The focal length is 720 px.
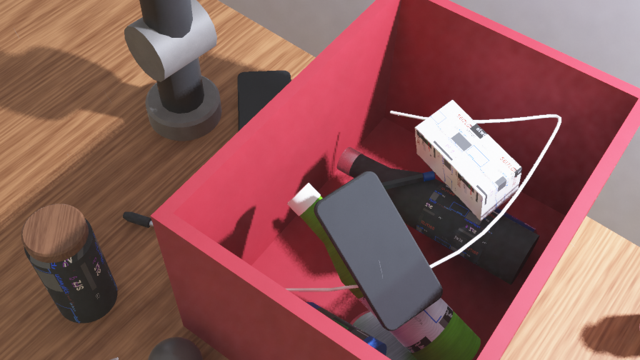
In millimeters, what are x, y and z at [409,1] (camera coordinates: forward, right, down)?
(804, 100, -200)

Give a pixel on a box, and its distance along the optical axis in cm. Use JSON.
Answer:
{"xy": [467, 160], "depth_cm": 70.7}

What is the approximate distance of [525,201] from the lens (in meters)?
0.895

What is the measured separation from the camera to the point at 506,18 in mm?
1185

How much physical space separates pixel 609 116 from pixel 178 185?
19.97 inches

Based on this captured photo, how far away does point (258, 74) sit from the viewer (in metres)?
1.006

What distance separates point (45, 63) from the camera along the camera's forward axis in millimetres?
1019

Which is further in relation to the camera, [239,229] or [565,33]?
[565,33]

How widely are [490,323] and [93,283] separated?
428 mm

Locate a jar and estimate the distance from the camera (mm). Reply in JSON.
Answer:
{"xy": [69, 262], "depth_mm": 687}

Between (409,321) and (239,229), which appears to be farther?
(239,229)

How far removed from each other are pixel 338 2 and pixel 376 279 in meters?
0.886

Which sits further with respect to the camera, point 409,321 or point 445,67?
point 445,67

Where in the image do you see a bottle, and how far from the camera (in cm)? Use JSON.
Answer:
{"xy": [450, 218], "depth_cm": 75.5}

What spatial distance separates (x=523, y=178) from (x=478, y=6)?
1.421 feet

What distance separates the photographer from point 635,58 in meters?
1.077

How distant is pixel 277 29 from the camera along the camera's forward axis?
162.1 centimetres

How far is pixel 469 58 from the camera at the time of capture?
0.807m

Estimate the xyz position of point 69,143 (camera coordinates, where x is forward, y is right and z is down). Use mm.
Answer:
(935, -326, -47)

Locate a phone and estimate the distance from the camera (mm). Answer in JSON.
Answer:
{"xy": [378, 250], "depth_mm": 662}

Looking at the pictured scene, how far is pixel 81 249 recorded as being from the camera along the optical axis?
0.693 m
